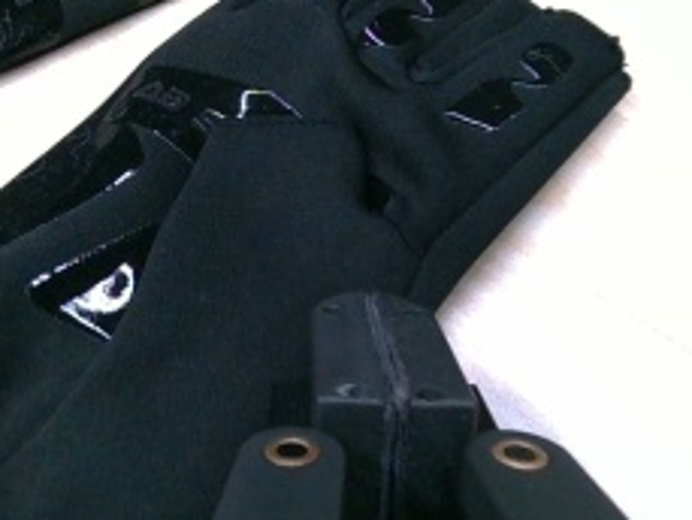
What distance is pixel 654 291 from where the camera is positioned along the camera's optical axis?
13.6cm

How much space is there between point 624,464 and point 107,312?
9.7 centimetres

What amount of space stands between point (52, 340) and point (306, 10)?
10.6cm

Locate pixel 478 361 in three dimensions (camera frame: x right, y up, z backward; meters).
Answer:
(0.026, -0.020, -0.130)

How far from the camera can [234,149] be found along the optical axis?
0.466ft

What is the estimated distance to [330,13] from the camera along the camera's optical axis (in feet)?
0.555

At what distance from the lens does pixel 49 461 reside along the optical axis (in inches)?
3.57

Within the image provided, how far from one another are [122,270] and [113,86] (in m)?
0.069

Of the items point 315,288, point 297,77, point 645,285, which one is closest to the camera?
point 315,288

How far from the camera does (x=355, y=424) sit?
7.3 cm

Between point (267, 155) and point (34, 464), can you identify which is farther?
point (267, 155)

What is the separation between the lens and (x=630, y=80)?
0.159 meters

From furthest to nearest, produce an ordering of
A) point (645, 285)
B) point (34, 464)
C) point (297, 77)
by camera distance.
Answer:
1. point (297, 77)
2. point (645, 285)
3. point (34, 464)

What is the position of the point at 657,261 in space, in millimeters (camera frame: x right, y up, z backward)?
(63, 0, -139)

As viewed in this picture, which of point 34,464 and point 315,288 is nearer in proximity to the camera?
point 34,464

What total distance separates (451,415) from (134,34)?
0.479ft

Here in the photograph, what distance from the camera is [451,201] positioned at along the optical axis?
0.130 meters

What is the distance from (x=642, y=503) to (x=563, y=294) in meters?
0.041

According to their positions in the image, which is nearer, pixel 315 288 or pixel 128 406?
pixel 128 406

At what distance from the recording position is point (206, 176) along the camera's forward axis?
0.446 feet

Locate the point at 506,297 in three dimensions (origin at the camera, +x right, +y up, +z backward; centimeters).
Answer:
(3.2, -0.8, -13.6)

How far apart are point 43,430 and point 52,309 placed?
27 mm

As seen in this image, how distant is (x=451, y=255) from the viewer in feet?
0.404
